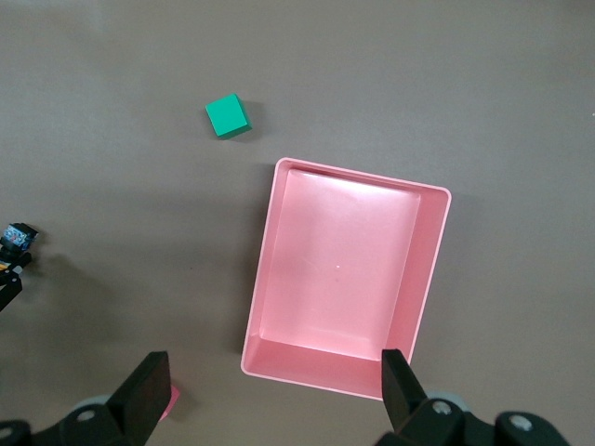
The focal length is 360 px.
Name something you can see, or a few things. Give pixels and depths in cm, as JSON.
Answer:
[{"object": "empty bin", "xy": [349, 269], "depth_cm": 60.1}]

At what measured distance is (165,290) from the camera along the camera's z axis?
0.62m

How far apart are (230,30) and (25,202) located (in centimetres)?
45.0

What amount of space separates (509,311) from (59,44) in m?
0.86

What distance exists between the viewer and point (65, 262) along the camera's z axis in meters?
0.62

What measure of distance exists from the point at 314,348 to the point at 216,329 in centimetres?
17.5

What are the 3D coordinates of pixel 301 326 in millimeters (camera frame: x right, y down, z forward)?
(4, 176, 619)

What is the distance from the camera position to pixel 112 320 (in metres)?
0.63

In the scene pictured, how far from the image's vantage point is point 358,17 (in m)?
0.55

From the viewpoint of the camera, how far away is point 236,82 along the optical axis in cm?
56.7

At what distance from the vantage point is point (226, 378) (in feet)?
2.09

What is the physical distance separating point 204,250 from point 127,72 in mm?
312

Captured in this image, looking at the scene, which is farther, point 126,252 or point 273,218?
point 126,252

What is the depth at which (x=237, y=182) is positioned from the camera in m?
0.59

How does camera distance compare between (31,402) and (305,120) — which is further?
(31,402)

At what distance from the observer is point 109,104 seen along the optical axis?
1.905ft

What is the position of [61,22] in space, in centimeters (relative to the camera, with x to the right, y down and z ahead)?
(-37.7, -32.1, 56.6)

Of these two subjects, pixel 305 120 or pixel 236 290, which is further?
pixel 236 290
